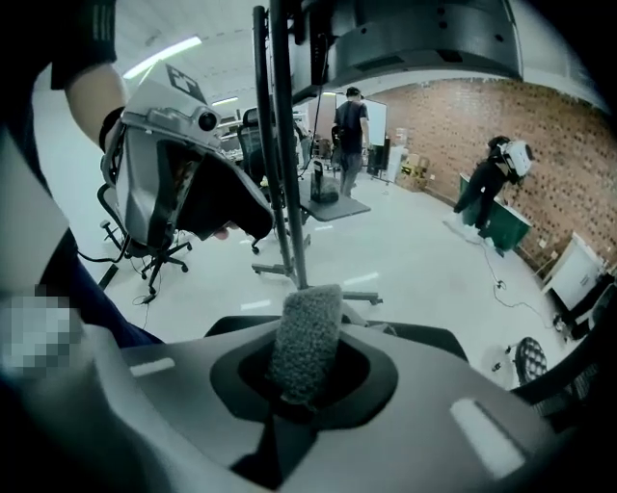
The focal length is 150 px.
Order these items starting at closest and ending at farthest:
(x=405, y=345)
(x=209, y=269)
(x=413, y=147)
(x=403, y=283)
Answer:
1. (x=405, y=345)
2. (x=403, y=283)
3. (x=209, y=269)
4. (x=413, y=147)

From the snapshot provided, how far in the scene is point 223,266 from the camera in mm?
1153

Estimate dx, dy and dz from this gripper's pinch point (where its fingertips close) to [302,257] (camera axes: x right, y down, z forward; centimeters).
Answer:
(-2.9, -0.4, 55.2)

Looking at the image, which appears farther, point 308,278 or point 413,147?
point 413,147

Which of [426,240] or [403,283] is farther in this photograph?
[426,240]

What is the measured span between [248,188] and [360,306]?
923 mm

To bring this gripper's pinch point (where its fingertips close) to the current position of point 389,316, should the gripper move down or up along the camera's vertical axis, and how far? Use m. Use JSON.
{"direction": "down", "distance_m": 0.375}

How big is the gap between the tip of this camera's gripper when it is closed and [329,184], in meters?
0.508

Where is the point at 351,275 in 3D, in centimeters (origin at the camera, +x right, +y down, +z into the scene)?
(30.6, 21.6, 104.5)

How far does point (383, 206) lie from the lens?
199.1 centimetres

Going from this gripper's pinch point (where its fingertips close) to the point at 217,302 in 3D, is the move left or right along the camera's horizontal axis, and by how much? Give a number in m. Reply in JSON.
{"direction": "left", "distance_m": 0.639}

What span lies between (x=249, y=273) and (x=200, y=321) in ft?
1.613

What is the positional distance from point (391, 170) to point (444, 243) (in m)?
2.509

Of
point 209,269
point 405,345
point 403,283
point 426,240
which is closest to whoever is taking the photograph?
point 405,345

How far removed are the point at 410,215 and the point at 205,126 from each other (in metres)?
2.295

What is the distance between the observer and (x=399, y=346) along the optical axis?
0.068 meters

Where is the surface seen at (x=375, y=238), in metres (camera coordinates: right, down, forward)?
(0.661, -0.086, 1.395)

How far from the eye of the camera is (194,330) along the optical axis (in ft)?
2.318

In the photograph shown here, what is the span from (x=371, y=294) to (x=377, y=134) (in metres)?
3.210

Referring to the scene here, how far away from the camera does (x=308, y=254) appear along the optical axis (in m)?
1.237

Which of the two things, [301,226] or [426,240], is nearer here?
[301,226]

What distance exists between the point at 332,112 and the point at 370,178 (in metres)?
3.111

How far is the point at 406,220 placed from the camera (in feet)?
5.480

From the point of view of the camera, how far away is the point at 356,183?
292.4 cm

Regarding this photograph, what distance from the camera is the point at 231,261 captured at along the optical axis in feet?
3.931

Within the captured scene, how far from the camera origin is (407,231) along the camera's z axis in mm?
1478

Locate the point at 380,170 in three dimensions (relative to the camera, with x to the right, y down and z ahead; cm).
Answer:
(176.2, -191.0, 320.4)
